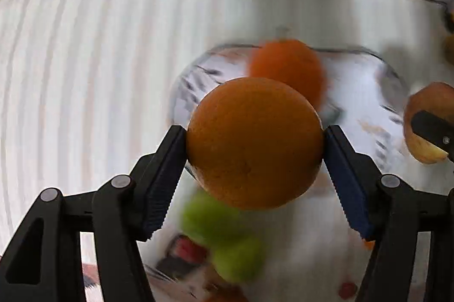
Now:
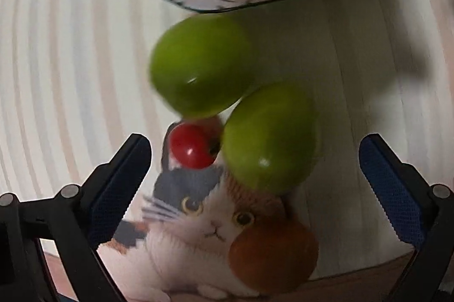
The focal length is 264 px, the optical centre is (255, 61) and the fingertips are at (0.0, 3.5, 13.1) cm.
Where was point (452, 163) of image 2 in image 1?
[337, 282]
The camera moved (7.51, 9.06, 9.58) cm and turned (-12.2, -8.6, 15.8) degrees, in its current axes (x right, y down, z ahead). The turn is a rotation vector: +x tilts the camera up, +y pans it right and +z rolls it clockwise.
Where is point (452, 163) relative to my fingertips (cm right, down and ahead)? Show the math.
Match in image 1: (337, 282)
Lens distortion: too large to triangulate
Estimated depth ≈ 15.0 cm
Right of the camera ≈ 15.2 cm
Down from the camera ≈ 7.8 cm
Offset = (right, down, depth) − fingertips = (15.2, 7.8, 15.0) − (0.0, 3.5, 13.1) = (15.2, 4.3, 1.9) cm
Between the fingers? no
